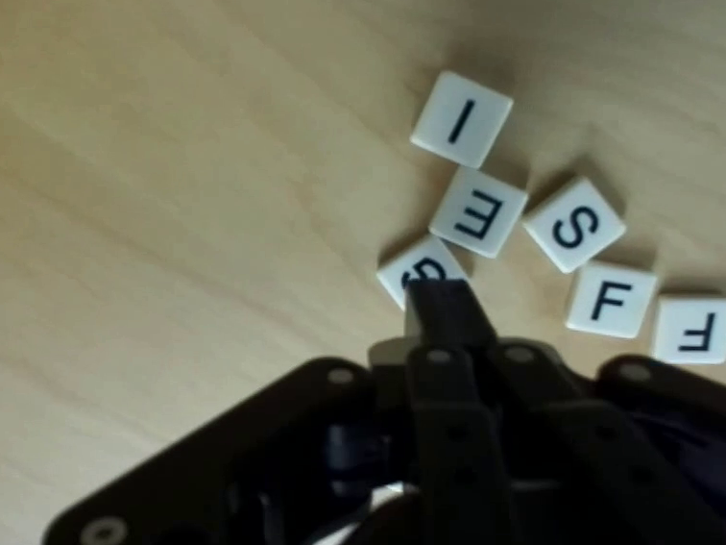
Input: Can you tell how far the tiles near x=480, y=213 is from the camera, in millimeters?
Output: 173 mm.
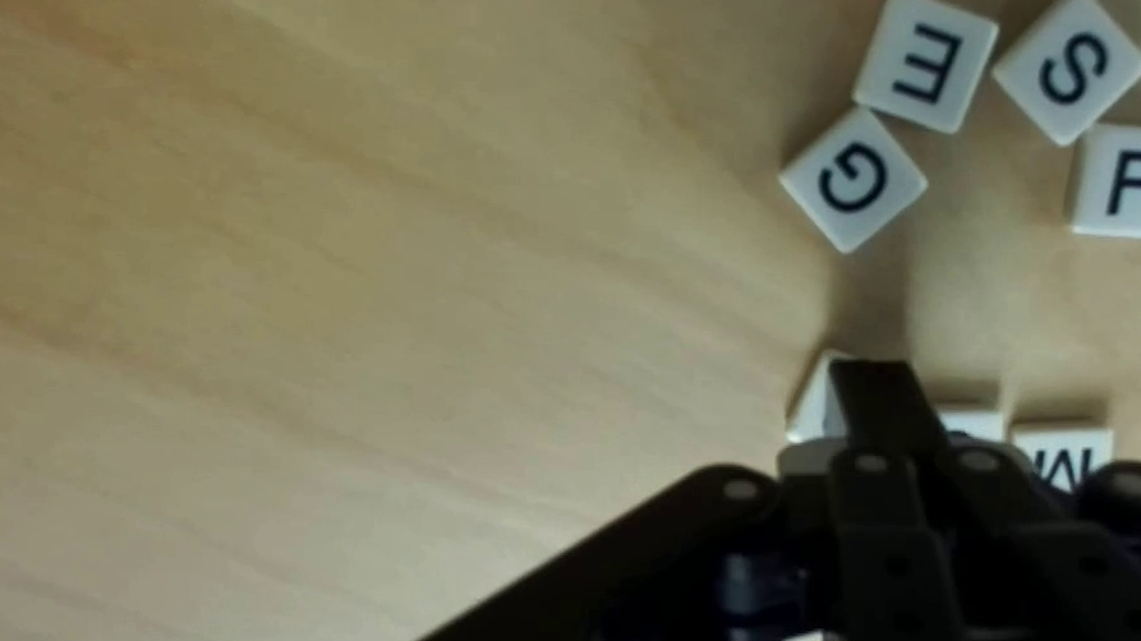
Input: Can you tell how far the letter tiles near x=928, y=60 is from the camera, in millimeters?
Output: 150 mm.
